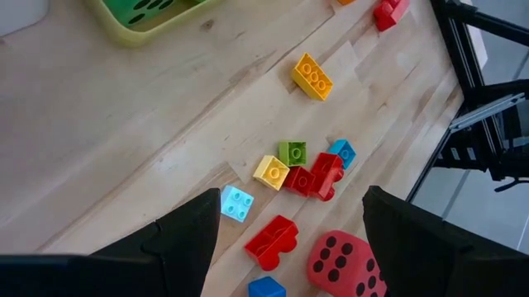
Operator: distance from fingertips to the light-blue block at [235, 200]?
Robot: approx. 20.2 centimetres
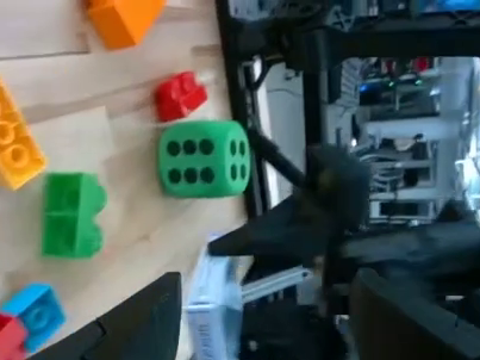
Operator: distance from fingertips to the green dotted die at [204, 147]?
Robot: approx. 29.9 centimetres
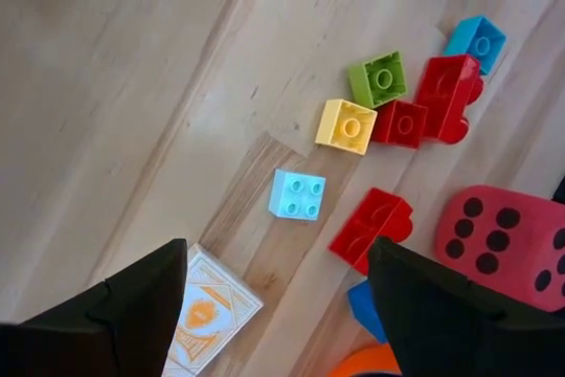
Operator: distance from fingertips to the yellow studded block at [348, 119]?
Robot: approx. 15.5 centimetres
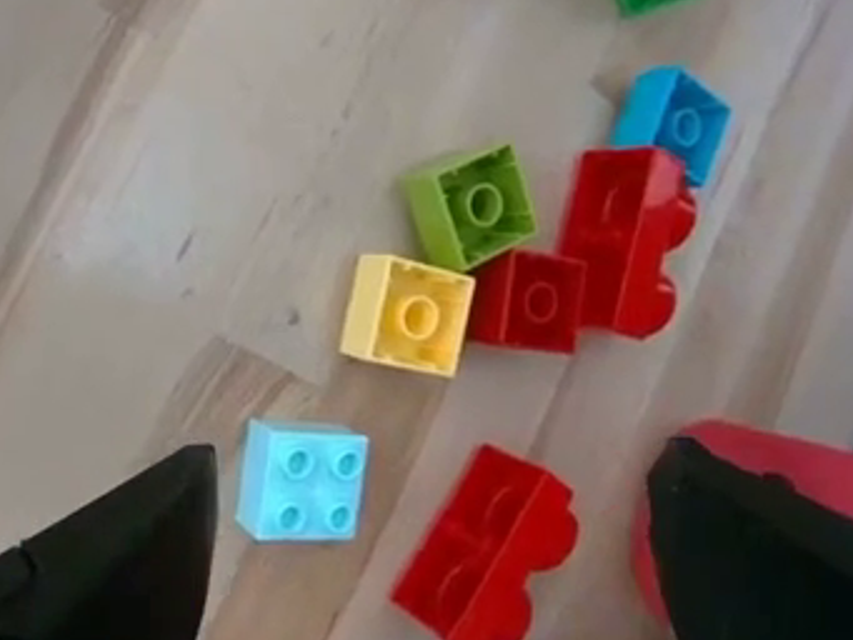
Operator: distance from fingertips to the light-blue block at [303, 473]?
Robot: approx. 12.7 centimetres
